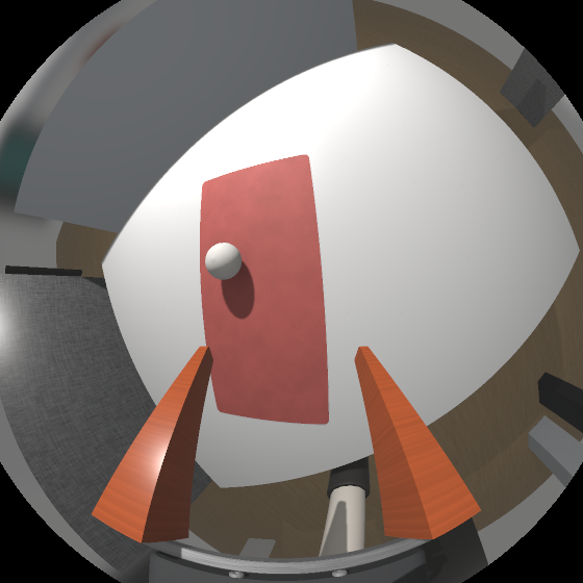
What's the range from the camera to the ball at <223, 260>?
around 28.9 cm

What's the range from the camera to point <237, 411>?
around 34.7 cm

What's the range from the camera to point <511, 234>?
around 21.8 cm

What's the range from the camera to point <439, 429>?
around 98.3 cm

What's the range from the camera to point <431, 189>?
around 26.1 cm

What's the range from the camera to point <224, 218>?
around 35.0 cm

